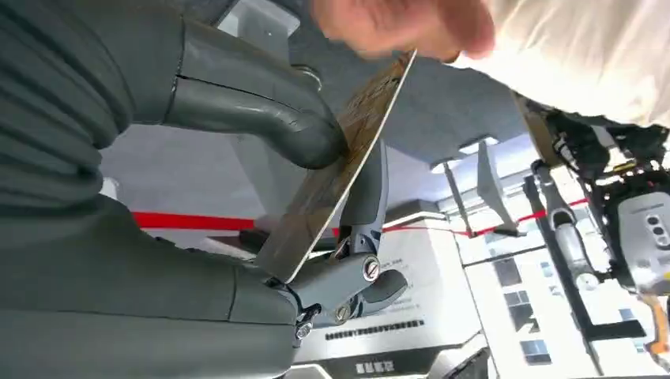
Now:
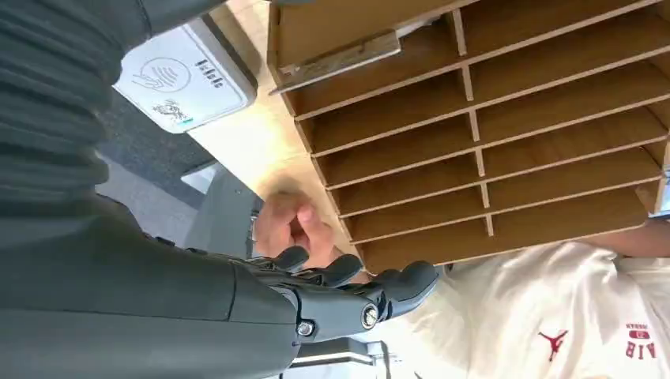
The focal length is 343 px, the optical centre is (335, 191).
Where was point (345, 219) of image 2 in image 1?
out of view
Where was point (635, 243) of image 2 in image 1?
out of view
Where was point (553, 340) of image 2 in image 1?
out of view
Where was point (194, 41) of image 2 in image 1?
out of view
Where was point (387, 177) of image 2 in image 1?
out of view
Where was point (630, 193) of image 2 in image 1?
out of view
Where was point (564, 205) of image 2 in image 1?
out of view
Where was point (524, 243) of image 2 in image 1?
out of view
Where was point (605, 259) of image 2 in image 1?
out of view
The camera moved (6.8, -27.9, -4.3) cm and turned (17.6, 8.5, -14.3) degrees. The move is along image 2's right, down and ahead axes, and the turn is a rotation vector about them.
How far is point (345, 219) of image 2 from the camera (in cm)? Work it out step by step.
Match in image 1: out of view, so can't triangulate
Depth by eye ≈ 25.3 cm
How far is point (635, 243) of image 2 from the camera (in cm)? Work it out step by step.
Match in image 1: out of view, so can't triangulate
Depth by eye ≈ 74.7 cm
